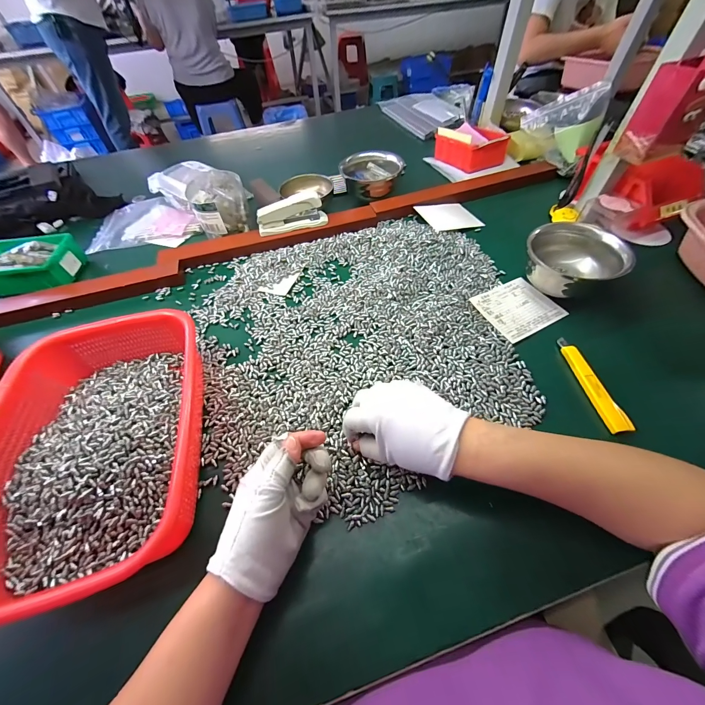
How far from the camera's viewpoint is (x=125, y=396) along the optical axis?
362mm

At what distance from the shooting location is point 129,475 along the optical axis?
0.967ft

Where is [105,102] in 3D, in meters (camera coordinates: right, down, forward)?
(-1.484, -1.500, 1.791)

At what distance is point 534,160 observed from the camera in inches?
25.64

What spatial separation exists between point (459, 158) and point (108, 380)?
29.54 inches

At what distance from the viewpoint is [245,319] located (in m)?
0.459

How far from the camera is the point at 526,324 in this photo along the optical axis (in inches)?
16.37

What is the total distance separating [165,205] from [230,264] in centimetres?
27.4

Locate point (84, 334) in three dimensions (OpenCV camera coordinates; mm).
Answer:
(-331, -22, 367)

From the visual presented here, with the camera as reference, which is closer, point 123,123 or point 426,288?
point 426,288

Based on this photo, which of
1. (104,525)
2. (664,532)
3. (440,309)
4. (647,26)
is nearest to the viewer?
(664,532)

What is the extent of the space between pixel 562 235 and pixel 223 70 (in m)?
2.625

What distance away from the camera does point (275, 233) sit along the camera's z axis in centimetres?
54.7

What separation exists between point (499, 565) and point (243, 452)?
276mm

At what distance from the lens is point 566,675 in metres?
0.198

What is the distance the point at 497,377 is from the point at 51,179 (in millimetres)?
1071

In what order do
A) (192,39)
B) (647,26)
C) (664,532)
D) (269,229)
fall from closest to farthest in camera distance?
(664,532) < (269,229) < (647,26) < (192,39)

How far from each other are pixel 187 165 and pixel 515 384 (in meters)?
0.769

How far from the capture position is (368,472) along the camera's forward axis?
1.025 ft

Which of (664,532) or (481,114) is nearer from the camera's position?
(664,532)

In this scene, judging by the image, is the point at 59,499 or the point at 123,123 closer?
the point at 59,499

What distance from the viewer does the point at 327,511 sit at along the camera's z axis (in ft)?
0.967

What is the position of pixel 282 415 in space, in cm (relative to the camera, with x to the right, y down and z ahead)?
(-8.2, 7.4, 35.0)
